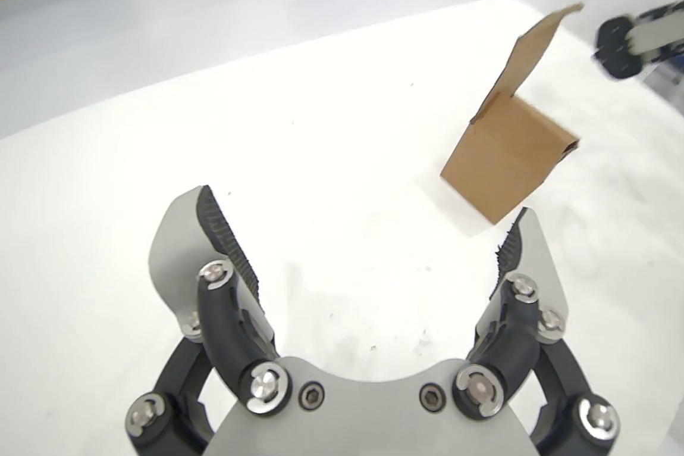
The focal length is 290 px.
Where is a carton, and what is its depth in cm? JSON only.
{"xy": [510, 162], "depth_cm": 25.0}
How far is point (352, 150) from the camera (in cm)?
32.0
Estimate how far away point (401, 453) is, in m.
0.051
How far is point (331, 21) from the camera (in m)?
1.623
